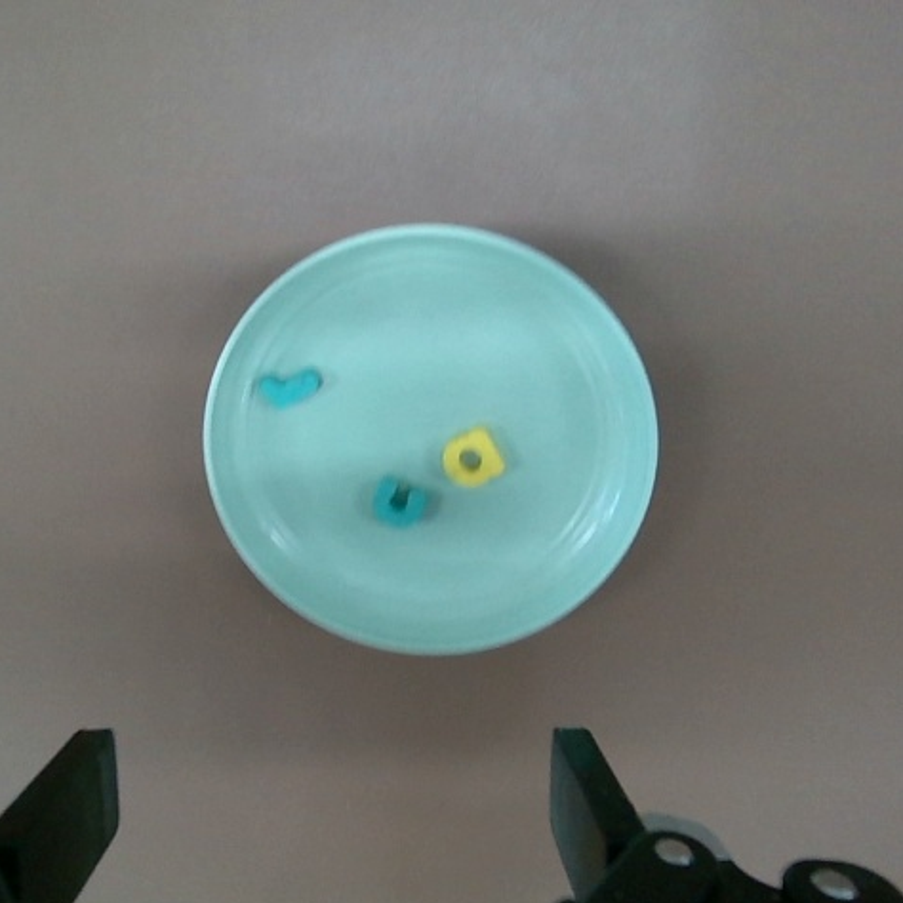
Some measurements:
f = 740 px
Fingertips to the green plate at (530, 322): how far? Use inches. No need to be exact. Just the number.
8
